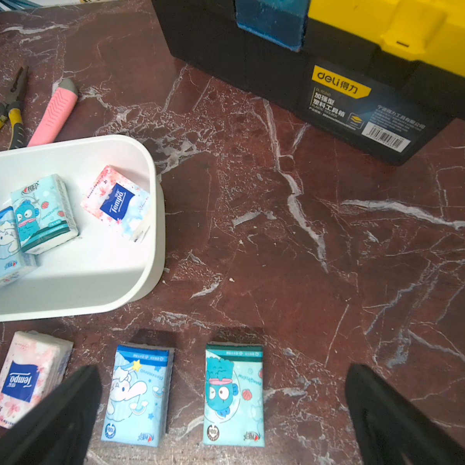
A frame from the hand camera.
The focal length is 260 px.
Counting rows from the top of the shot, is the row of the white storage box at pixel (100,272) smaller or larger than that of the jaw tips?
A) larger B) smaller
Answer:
B)
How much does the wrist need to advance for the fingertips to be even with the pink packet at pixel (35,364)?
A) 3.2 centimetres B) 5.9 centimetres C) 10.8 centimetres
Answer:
C)
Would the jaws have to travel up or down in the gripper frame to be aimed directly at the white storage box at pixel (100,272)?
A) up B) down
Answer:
B)
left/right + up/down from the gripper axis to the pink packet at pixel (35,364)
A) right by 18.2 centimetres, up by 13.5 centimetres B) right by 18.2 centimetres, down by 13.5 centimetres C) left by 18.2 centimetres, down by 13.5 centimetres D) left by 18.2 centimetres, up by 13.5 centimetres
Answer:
C)
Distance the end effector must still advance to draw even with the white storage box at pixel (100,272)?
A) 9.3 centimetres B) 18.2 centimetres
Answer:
B)
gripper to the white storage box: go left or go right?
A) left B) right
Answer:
A)
